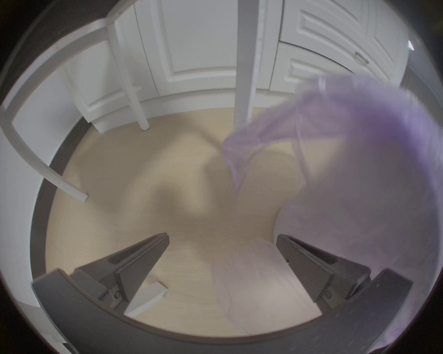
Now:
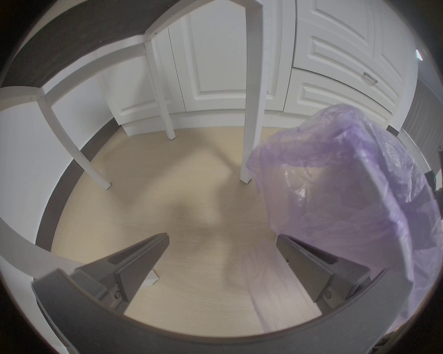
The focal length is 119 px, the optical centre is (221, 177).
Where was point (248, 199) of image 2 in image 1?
[240, 190]
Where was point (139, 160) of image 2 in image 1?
[113, 159]
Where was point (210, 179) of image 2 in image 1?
[194, 172]
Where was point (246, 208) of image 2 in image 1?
[238, 201]
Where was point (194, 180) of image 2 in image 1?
[177, 175]
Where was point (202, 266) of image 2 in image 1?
[200, 270]
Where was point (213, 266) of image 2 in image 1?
[212, 269]
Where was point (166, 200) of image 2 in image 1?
[148, 202]
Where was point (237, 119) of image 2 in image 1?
[218, 99]
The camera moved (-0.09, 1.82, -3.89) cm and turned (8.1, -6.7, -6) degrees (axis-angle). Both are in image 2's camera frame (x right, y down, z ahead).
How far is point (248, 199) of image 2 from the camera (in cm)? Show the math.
Same point in image 1: (240, 190)
Lens distortion: small
With the camera's turn undone = (240, 190) rotated by (-8.1, 6.7, 6) degrees = (253, 211)
Shift in y = 211 - 199 = 12 px
Pixels from centre = 211 - 177 = 34 px
Depth = (focal length * move down - pixels from centre * move ahead) / shift = (119 * 1.82 - 34 * (-3.89)) / 12 = (216.58 - (-132.26)) / 12 = 348.84 / 12 = 29.1 cm
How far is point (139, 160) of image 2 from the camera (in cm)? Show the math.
Same point in image 1: (113, 159)
Lens distortion: too large to triangulate
Estimated depth ≈ 42.1 cm
